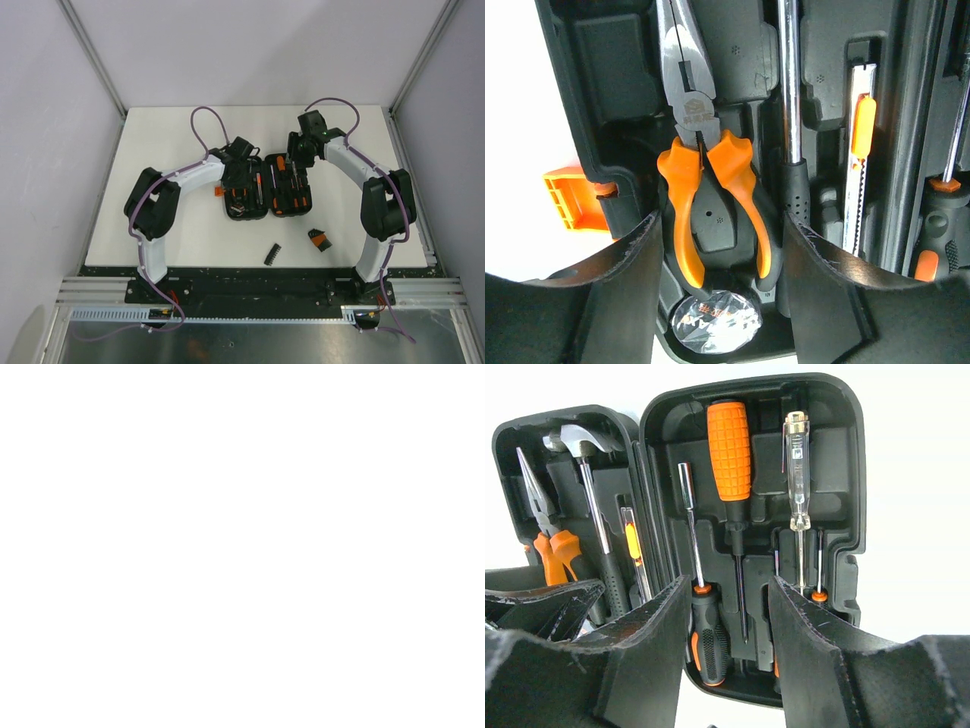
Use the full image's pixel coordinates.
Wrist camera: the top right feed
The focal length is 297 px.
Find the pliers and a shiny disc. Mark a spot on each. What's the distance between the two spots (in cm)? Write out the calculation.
Pliers: at (684, 189), depth ≈ 13.2 cm
Shiny disc: at (716, 322), depth ≈ 18.1 cm
Offset across the image ≈ 8.4 cm
Depth offset = 18.1 - 13.2 = 4.9 cm
Total distance = √(offset across the image² + depth offset²) = √(8.4² + 4.9²) = 9.7 cm
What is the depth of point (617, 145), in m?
0.134
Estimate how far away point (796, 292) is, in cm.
10.9
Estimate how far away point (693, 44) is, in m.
0.114
